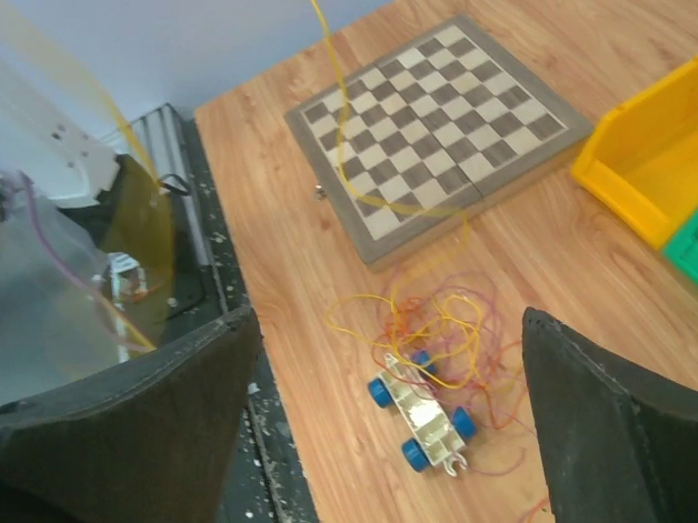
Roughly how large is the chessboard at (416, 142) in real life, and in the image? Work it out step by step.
Real size ≈ 28.8 cm
Endpoints: (326, 195), (535, 75)
Apparent size = √((535 − 326)² + (195 − 75)²) = 241 px
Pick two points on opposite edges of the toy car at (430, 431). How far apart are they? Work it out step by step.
Real size ≈ 10.7 cm
Endpoints: (370, 380), (466, 462)
Apparent size = √((466 − 370)² + (462 − 380)²) = 126 px
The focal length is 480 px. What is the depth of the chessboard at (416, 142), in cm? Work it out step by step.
Distance from the camera = focal length × real size / apparent size = 480 × 28.8 / 241 = 57.4 cm
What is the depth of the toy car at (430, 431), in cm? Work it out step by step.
Distance from the camera = focal length × real size / apparent size = 480 × 10.7 / 126 = 40.8 cm
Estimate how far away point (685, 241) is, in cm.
40.0
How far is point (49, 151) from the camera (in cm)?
42.1
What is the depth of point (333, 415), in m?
0.458
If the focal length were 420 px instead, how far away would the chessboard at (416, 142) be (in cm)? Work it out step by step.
Distance from the camera = focal length × real size / apparent size = 420 × 28.8 / 241 = 50.2 cm
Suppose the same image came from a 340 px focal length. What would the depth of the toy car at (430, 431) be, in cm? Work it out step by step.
Distance from the camera = focal length × real size / apparent size = 340 × 10.7 / 126 = 28.9 cm
